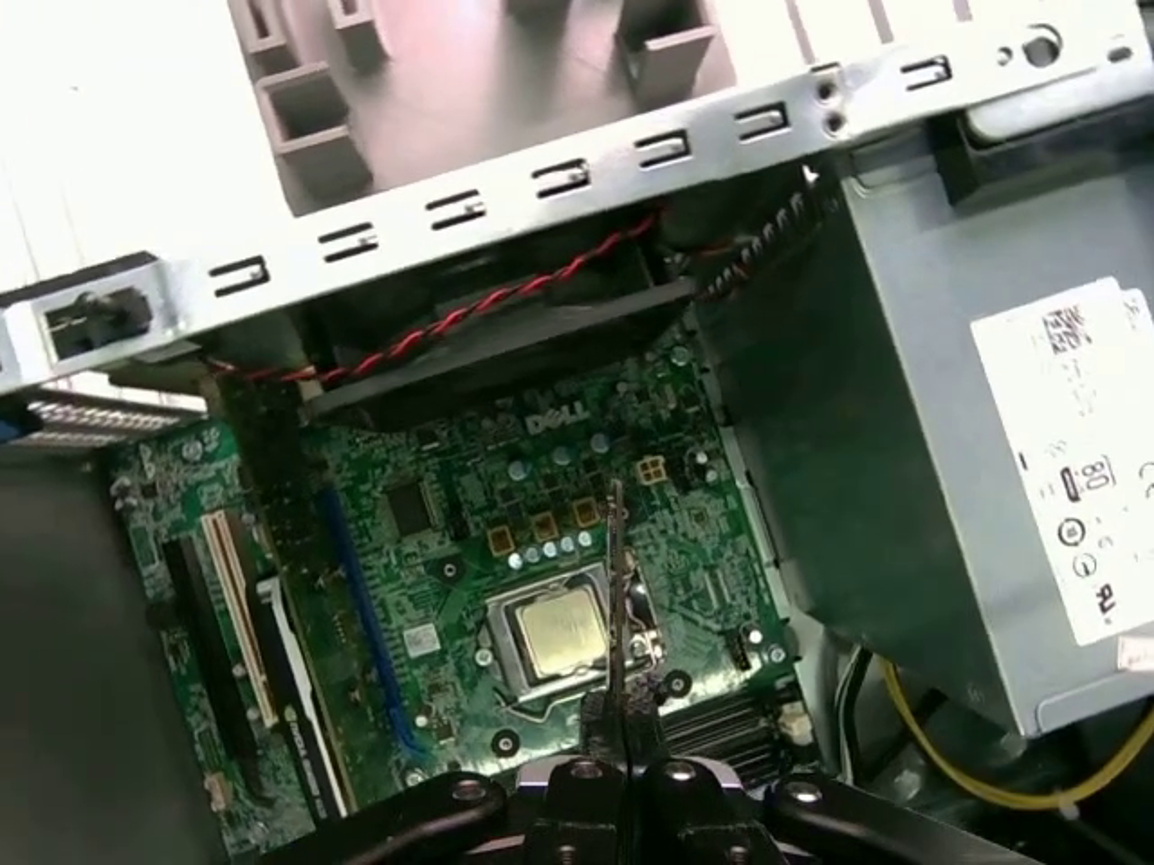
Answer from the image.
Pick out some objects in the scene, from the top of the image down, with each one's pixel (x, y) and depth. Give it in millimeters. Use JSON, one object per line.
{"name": "gray power supply unit", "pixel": [907, 514], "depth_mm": 181}
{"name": "green expansion card", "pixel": [444, 581], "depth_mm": 294}
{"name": "silver computer processor", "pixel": [565, 633], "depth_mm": 291}
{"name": "yellow cable", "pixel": [1046, 802], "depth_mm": 240}

